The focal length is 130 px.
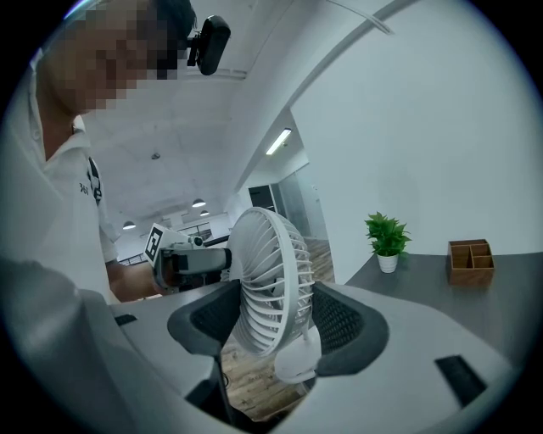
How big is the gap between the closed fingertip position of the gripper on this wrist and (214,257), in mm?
66

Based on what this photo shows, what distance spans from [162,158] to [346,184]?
4.521 metres

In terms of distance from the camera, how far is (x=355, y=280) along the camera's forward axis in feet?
1.752

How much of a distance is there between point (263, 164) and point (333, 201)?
3.941m

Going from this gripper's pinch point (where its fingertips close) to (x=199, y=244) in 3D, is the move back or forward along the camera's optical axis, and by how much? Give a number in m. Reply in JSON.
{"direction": "forward", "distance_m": 0.108}

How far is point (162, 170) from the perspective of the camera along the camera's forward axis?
328.4 cm

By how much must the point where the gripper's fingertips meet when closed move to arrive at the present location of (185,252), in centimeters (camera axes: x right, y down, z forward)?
(-10.6, -1.1, 3.4)

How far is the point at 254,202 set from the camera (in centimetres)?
475.9

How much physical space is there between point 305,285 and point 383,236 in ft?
2.040

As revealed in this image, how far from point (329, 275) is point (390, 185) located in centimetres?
182.0

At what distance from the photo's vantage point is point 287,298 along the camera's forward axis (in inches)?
2.58

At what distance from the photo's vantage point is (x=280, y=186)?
5.028 metres

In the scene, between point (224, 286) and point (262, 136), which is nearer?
point (224, 286)

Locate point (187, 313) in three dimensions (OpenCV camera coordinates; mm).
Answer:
(-41, 44, 44)

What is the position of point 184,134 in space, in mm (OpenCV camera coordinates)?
(-2224, -2078, 2423)

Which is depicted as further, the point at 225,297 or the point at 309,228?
the point at 309,228

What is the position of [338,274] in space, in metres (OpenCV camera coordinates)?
(0.589, 0.513, 1.062)

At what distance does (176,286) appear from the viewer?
0.146m

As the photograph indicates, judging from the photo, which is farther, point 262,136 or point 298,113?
point 262,136

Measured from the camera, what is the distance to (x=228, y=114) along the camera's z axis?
243.5 cm

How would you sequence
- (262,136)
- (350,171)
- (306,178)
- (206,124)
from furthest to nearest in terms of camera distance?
1. (306,178)
2. (206,124)
3. (262,136)
4. (350,171)

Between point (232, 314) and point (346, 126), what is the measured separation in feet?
3.393

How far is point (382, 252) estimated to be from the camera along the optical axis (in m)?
0.502

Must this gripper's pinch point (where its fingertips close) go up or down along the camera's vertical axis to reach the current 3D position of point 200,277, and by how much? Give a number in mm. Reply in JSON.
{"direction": "down", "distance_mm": 35}

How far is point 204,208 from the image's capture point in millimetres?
5527

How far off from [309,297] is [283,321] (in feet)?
0.092

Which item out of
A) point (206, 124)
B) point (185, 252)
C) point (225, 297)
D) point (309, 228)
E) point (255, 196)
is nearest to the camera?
point (225, 297)
